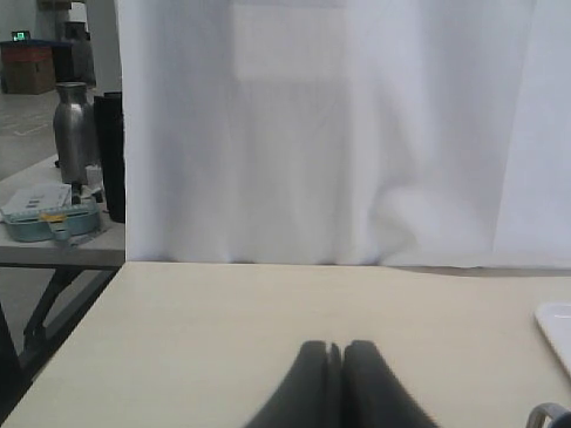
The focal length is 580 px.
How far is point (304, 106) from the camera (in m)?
0.639
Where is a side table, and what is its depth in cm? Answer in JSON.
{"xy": [55, 240], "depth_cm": 81.7}
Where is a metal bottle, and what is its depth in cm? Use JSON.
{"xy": [74, 114], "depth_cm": 102.3}
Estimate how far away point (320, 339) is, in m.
0.572
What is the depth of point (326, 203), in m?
0.689
